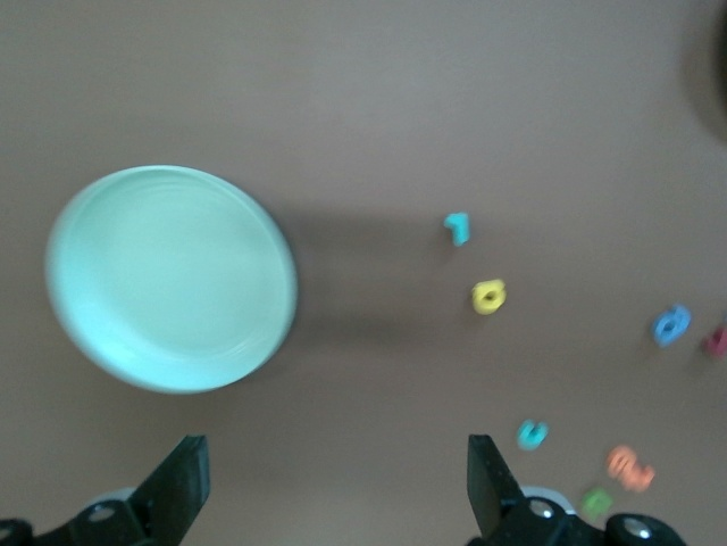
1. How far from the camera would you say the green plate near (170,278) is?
38.5 cm.
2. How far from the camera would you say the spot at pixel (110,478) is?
44.1 cm.
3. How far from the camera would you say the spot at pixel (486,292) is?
39.7 cm.
